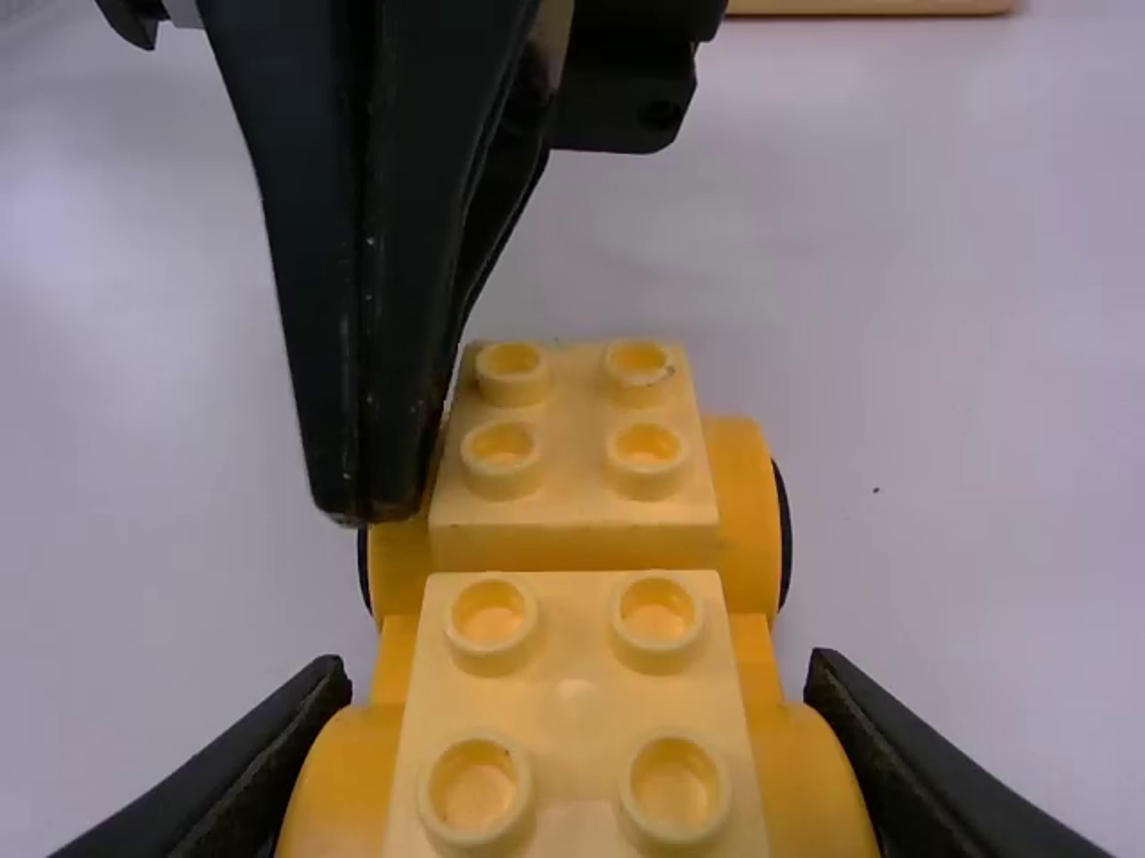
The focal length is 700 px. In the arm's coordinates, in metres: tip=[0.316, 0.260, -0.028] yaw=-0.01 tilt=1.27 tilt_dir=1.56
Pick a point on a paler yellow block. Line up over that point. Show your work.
Paler yellow block: pixel (575, 724)
Spot straight below the gripper: (579, 694)
Gap right in the image ~ -0.001 m
Gap up in the image ~ -0.016 m
Image right, in the arm's axes = (cos(yaw), sin(yaw)) = (cos(-0.01), sin(-0.01)) = (1.000, -0.010)
Image up, in the arm's axes = (-sin(yaw), cos(yaw)) = (0.010, 1.000)
Move = gap right * image right + gap up * image up = -0.001 * (1.000, -0.010) + (-0.016) * (0.010, 1.000) = (-0.001, -0.016) m
Goal = tip + move = (0.316, 0.260) + (-0.001, -0.016) = (0.315, 0.244) m
Distance to move = sqrt((-0.001)**2 + (-0.016)**2) = 0.016 m
Lined up already (within 0.02 m)? 0.016 < 0.02, so yes
